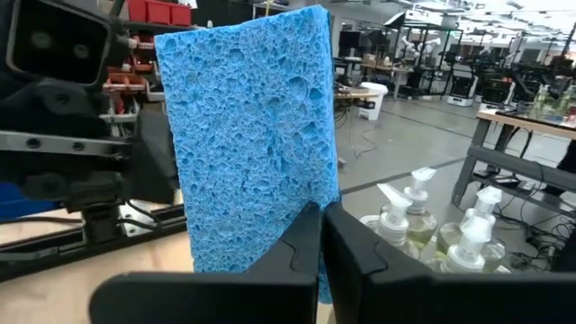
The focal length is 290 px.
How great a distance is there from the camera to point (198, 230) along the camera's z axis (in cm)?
12.6

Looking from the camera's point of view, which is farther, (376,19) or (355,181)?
(376,19)

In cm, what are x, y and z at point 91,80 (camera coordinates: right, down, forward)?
(-12.8, -5.4, 18.6)

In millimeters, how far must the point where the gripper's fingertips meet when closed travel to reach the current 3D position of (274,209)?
17

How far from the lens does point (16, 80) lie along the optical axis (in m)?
0.164

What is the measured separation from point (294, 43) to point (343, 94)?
282.0cm

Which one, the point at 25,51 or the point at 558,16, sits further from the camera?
the point at 558,16

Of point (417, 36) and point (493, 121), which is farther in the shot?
point (417, 36)

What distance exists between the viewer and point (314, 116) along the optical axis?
102 mm

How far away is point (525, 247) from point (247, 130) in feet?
8.497

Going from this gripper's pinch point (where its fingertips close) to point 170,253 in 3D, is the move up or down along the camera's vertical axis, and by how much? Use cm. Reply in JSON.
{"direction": "down", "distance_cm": 14.4}

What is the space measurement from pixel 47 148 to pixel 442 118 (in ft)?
19.329

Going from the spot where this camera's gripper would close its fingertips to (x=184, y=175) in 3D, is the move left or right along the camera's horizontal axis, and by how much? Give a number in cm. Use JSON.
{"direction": "left", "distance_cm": 5.5}

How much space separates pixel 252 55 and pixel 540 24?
6552 millimetres

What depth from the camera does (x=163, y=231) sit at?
554 mm

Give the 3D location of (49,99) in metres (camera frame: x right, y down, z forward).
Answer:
(-0.137, -0.036, 0.164)

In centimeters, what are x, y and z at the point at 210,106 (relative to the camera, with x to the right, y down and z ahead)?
(-3.1, -2.2, 11.4)

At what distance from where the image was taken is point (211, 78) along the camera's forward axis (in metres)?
0.112

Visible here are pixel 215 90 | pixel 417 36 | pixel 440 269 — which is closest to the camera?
pixel 215 90

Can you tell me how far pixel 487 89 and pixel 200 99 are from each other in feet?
20.338

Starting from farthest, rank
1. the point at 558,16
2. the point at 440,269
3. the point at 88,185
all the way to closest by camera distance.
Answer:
the point at 558,16 → the point at 440,269 → the point at 88,185

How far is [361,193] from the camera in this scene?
8.674 feet

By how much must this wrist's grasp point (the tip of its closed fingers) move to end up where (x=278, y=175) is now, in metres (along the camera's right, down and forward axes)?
(-0.015, -0.014, 0.002)

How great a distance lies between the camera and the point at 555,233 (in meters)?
2.046

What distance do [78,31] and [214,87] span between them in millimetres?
123

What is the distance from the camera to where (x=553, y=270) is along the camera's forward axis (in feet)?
5.872

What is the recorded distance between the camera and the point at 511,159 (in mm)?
2130
